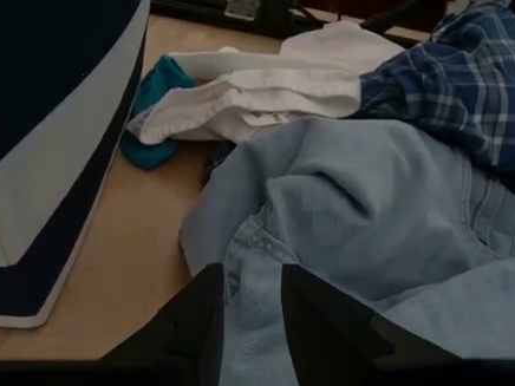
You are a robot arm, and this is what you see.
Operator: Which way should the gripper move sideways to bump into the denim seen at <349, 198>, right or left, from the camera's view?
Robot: Right.
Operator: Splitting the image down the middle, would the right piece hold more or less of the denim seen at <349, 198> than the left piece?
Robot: More.
